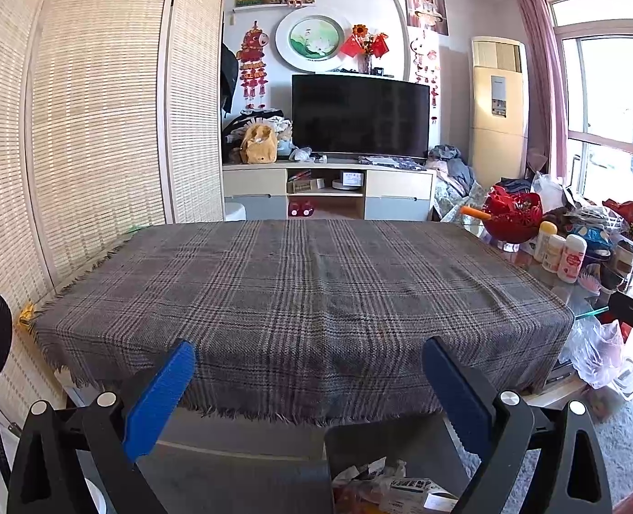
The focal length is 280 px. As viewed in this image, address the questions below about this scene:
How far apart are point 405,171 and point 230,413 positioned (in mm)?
1713

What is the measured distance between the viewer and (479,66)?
4.994 feet

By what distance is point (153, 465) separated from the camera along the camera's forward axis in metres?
0.418

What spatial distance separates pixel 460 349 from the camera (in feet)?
1.066

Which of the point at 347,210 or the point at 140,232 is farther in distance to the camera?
the point at 347,210

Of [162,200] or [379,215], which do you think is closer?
[162,200]

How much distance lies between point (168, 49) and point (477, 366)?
1.186 metres

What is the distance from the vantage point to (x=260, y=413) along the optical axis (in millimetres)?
352

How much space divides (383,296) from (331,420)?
207 millimetres

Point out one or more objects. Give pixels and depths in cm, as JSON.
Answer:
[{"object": "trash", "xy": [381, 496], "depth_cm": 35.0}, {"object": "table", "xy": [300, 286], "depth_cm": 45.0}]

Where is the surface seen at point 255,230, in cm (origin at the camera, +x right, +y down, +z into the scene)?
(-15.8, -6.9, 71.2)

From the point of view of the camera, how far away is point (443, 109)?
6.575ft

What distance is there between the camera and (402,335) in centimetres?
33.6

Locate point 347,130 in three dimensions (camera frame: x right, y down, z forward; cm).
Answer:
(23.8, -95.1, 195.2)

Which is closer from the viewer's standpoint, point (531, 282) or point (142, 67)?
point (531, 282)

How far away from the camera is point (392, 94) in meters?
1.840

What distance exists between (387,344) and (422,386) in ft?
0.338

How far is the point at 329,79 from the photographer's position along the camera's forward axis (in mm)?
1794
